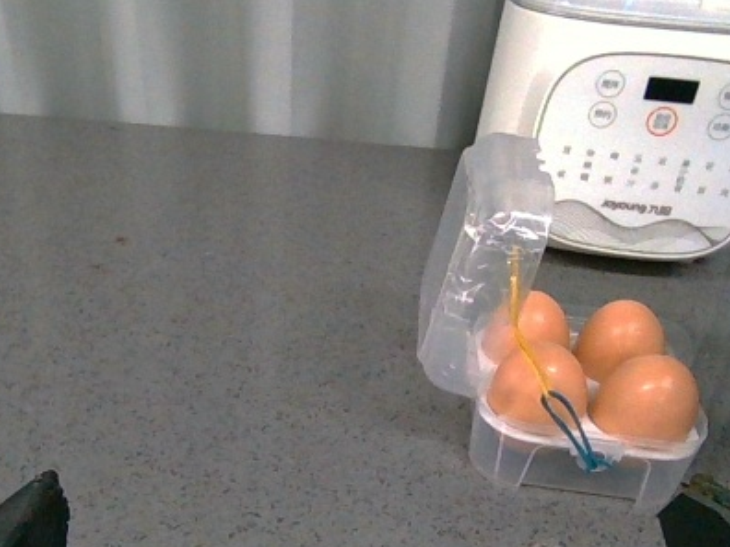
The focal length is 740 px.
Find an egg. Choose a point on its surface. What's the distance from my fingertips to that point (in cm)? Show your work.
Where the fingertips would meet: at (364, 501), depth ≈ 10.2 cm
Egg: at (646, 400), depth ≈ 30.6 cm
Forward = object depth − fingertip depth = 30.6 − 10.2 = 20.4 cm
Right of the fingertips ≈ 13.6 cm
Down from the fingertips ≈ 0.1 cm
Distance = √(forward² + right² + down²) = √(20.4² + 13.6² + 0.1²) = 24.5 cm
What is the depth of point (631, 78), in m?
0.460
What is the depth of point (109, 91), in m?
0.776
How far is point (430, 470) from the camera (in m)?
0.338
